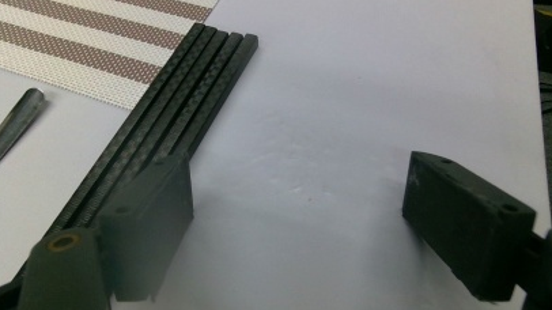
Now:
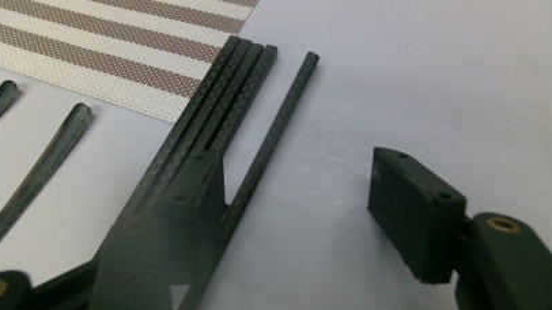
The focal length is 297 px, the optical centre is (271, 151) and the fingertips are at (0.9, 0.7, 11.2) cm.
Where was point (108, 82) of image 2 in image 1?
[65, 68]
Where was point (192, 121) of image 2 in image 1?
[150, 108]
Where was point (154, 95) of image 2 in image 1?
[113, 82]
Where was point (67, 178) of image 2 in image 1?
[14, 166]
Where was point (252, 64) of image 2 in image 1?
[215, 51]
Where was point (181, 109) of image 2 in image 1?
[140, 96]
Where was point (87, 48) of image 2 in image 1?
[45, 33]
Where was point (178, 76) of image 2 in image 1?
[140, 63]
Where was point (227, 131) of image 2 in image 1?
[187, 117]
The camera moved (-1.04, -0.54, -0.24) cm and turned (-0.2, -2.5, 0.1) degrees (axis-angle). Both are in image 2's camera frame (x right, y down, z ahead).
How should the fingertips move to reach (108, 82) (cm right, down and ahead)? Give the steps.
Same point in image 1: (65, 68)
Lens distortion: small
With the camera's turn undone = (65, 68) rotated by (0.2, 2.5, -0.1) degrees = (83, 70)
Parallax in x = 83 − 108 = -25 px
Pixels from centre = 83 − 271 = -188 px
Depth = (focal length × move right − pixels from centre × move ahead) ÷ parallax = (297 × (-1.04) − (-188) × (-0.24)) ÷ (-25) = (-308.88 − 45.12) ÷ (-25) = -354 ÷ (-25) = 14.2 cm
Right of the camera = (x − centre x) × depth ÷ focal length = (108 − 271) × 14.2 ÷ 297 = -7.8 cm
Down from the camera = (y − centre y) × depth ÷ focal length = (82 − 151) × 14.2 ÷ 297 = -3.3 cm
Offset = (right, down, depth) − fingertips = (-7.8, -3.3, 14.2) − (0.9, 0.7, 11.2) = (-8.7, -4.0, 3.0) cm
Would the fingertips close on that exact spot? no
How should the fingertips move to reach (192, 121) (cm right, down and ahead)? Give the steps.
Same point in image 1: (150, 108)
Lens distortion: small
With the camera's turn undone = (150, 108) rotated by (0.2, 2.5, -0.1) degrees = (165, 108)
Parallax in x = 165 − 192 = -27 px
Pixels from centre = 165 − 271 = -106 px
Depth = (focal length × move right − pixels from centre × move ahead) ÷ parallax = (297 × (-1.04) − (-106) × (-0.24)) ÷ (-27) = (-308.88 − 25.44) ÷ (-27) = -334.32 ÷ (-27) = 12.4 cm
Right of the camera = (x − centre x) × depth ÷ focal length = (192 − 271) × 12.4 ÷ 297 = -3.3 cm
Down from the camera = (y − centre y) × depth ÷ focal length = (121 − 151) × 12.4 ÷ 297 = -1.3 cm
Offset = (right, down, depth) − fingertips = (-3.3, -1.3, 12.4) − (0.9, 0.7, 11.2) = (-4.2, -2.0, 1.2) cm
Would the fingertips close on that exact spot? no
